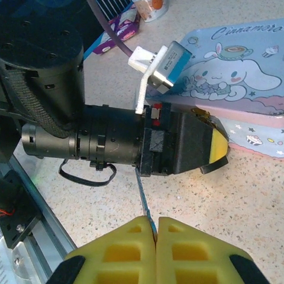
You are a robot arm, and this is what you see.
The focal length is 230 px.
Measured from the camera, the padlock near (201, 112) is 23.4 centimetres away.
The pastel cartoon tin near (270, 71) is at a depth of 20.7 centimetres.
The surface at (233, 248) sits 6.5 centimetres from the camera.
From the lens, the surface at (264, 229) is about 20.3 centimetres away.
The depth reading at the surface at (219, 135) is 22.7 centimetres.
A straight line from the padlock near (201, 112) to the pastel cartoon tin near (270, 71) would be 7.3 centimetres long.
